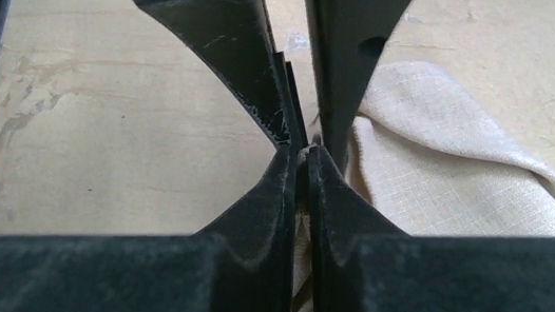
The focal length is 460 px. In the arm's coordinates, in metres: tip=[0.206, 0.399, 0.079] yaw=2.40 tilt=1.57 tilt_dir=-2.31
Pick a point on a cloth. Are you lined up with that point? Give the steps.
Cloth: at (452, 181)
Spot straight below the gripper: (307, 241)
Gap right in the picture ≈ 0.069 m
Gap up in the picture ≈ 0.027 m
Picture right, in the arm's axes = (cos(yaw), sin(yaw)) = (cos(2.40), sin(2.40)) = (-0.737, 0.675)
Picture up, in the arm's axes = (-sin(yaw), cos(yaw)) = (-0.675, -0.737)
Move = gap right · picture right + gap up · picture up = 0.069 · (-0.737, 0.675) + 0.027 · (-0.675, -0.737) = (-0.069, 0.027) m
New position = tip + move = (0.206, 0.399) + (-0.069, 0.027) = (0.137, 0.426) m
Length of the move = √((-0.069)² + 0.027²) = 0.074 m
Lined up (within 0.02 m)? 0.074 ≥ 0.02, so no
